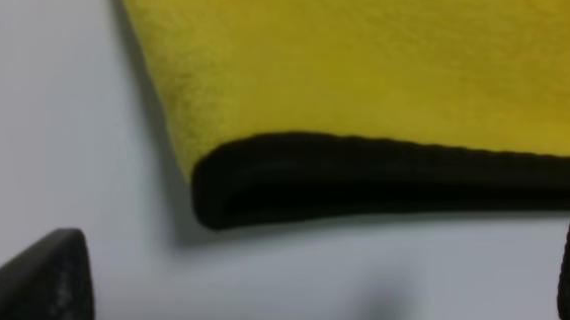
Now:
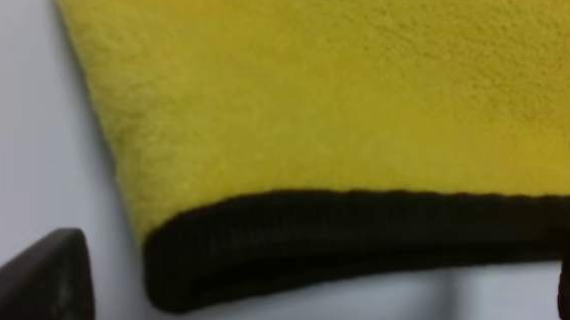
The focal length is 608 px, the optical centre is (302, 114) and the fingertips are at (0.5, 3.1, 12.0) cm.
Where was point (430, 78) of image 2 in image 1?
[411, 59]
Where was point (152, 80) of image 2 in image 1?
[198, 49]
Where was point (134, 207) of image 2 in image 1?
[185, 143]
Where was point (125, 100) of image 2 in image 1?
[176, 65]
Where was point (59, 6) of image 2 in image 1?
out of view
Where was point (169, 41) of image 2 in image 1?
[209, 21]
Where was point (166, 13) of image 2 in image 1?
[203, 3]
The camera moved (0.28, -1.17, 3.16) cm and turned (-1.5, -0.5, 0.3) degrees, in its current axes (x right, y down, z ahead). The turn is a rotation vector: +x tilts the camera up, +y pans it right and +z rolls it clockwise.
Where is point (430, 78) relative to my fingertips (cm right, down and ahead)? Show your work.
Match in image 1: (411, 59)
Lens distortion: small
With the camera's turn undone = (411, 59) rotated by (1.5, 0.5, -0.3) degrees = (416, 42)
Parallax in y = 42 - 78 = -36 px
Pixels from centre = 42 - 114 = -72 px
Depth = (focal length * move down - pixels from centre * move ahead) / parallax = (608 * (-1.17) - (-72) * 3.16) / (-36) = (-711.36 - (-227.52)) / (-36) = -483.84 / (-36) = 13.4 cm
Right of the camera = (x - centre x) * depth / focal length = (430 - 302) * 13.4 / 608 = 2.8 cm
Down from the camera = (y - centre y) * depth / focal length = (78 - 114) * 13.4 / 608 = -0.8 cm
Offset = (right, down, depth) - fingertips = (2.8, -0.8, 13.4) - (0.5, 3.1, 12.0) = (2.3, -3.9, 1.4) cm
Between the fingers? no
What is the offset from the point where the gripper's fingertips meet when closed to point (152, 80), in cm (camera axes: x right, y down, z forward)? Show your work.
Match in image 1: (198, 49)
Lens distortion: small
With the camera's turn undone = (198, 49) rotated by (1.5, 0.5, -0.3) degrees = (203, 33)
Parallax in x = 203 - 152 = 51 px
Pixels from centre = 203 - 302 = -99 px
Depth = (focal length * move right - pixels from centre * move ahead) / parallax = (608 * 0.28 - (-99) * 3.16) / 51 = (170.24 - (-312.84)) / 51 = 483.08 / 51 = 9.5 cm
Right of the camera = (x - centre x) * depth / focal length = (152 - 302) * 9.5 / 608 = -2.3 cm
Down from the camera = (y - centre y) * depth / focal length = (80 - 114) * 9.5 / 608 = -0.5 cm
Offset = (right, down, depth) - fingertips = (-2.3, -0.5, 9.5) - (0.5, 3.1, 12.0) = (-2.8, -3.6, -2.5) cm
Between the fingers? no
